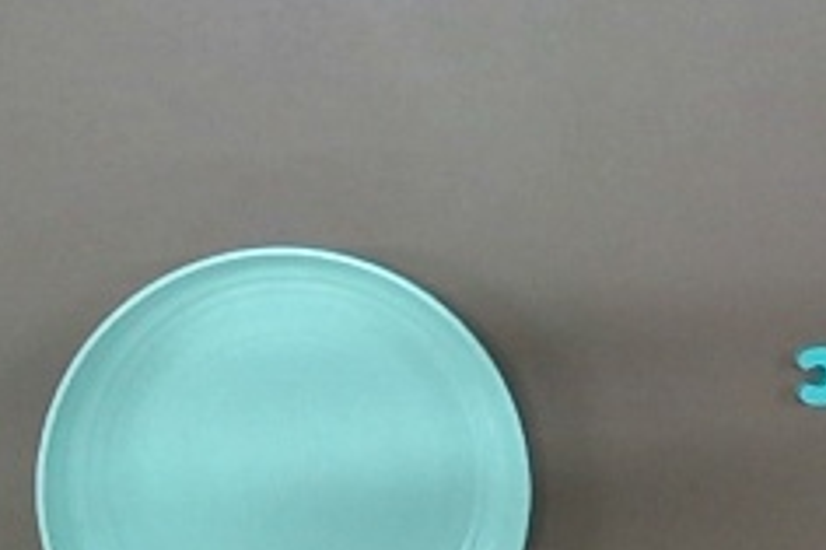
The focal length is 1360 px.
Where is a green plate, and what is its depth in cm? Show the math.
Location: (285, 460)
Edges: (40, 490), (530, 490)
Span in pixels = 530 - 40 = 490 px
True span ~ 19.8 cm
Distance = focal length * true span / span in pixels = 1360 * 19.8 / 490 = 55.0 cm
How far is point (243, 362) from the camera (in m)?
0.563
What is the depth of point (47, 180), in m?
0.562
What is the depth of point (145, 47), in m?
0.561
